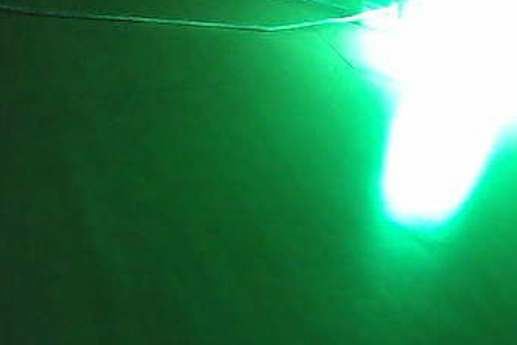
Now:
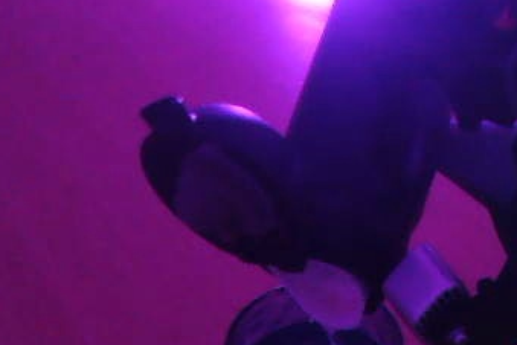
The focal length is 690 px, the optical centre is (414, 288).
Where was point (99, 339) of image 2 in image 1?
out of view
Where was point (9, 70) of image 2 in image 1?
[157, 226]
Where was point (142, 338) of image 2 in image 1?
out of view
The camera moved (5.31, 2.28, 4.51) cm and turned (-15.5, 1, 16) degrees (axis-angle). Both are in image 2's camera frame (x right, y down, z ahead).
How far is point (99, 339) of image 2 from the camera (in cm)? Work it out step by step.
Same point in image 1: out of view, so can't triangulate
Depth ≈ 41.0 cm
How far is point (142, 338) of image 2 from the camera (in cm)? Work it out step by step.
Same point in image 1: out of view, so can't triangulate
Depth ≈ 41.3 cm
